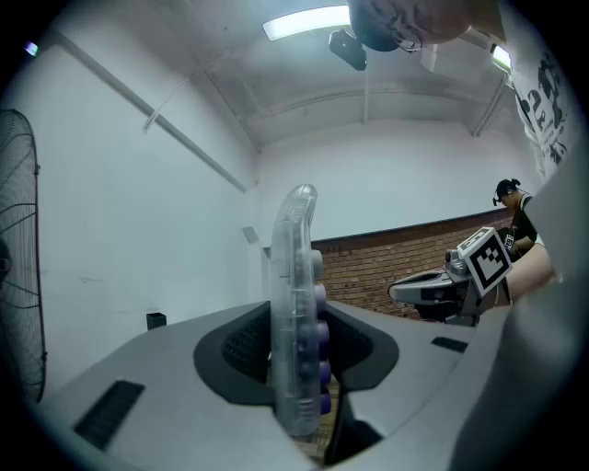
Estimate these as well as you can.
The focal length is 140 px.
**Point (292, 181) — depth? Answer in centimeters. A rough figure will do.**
about 196 centimeters

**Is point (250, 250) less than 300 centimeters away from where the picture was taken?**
yes

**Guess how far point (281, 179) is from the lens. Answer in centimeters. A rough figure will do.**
about 202 centimeters

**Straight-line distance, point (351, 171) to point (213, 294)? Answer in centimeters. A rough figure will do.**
about 216 centimeters

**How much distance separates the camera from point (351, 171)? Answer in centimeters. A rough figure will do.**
about 173 centimeters

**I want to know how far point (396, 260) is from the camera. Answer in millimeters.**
about 1455 millimeters

